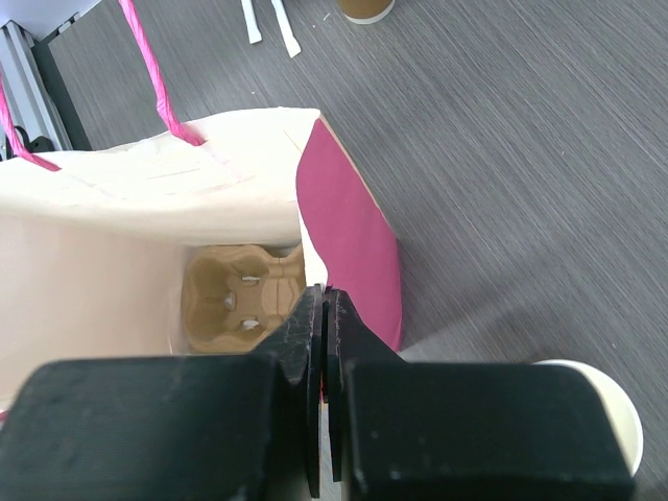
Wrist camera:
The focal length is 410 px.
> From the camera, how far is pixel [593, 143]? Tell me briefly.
Looks like 37.0 cm.
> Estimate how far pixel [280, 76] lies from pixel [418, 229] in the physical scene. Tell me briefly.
They're about 23.7 cm apart.
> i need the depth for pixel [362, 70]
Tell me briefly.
Close to 43.9 cm.
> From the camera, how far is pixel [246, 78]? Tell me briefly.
The camera is 47.5 cm from pixel [246, 78].
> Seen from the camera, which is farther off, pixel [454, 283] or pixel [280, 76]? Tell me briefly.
Pixel [280, 76] is further away.
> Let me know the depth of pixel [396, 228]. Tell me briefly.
Pixel [396, 228] sits about 40.4 cm away.
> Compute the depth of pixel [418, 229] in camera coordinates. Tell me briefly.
About 39.8 cm from the camera.
